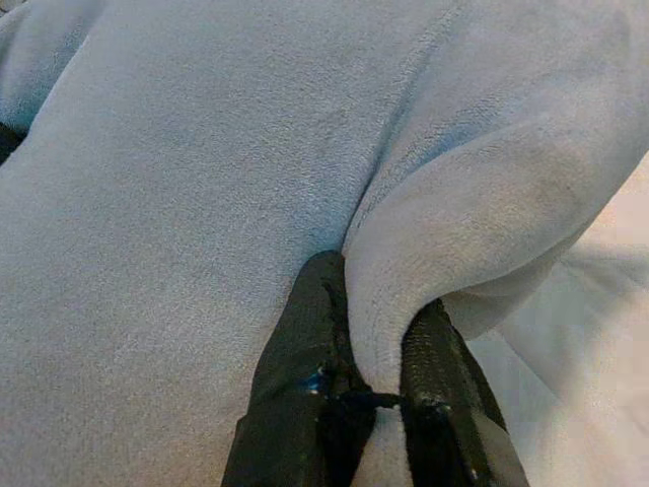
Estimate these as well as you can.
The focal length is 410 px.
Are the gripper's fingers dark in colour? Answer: Yes, the fingers are black.
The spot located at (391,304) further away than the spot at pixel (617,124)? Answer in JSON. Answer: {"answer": false}
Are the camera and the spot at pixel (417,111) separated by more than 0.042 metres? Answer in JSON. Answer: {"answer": true}
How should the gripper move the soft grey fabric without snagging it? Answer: Keep a gentle but secure hold on the fold and move it slowly.
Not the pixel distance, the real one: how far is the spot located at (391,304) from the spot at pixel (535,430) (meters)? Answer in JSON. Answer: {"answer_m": 0.258}
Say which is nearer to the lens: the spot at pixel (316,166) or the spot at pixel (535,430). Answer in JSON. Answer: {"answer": "spot at pixel (316,166)"}
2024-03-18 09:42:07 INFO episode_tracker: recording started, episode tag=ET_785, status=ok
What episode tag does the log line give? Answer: ET_785
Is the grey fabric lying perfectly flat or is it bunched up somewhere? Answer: It is bunched up into a fold on the right side.
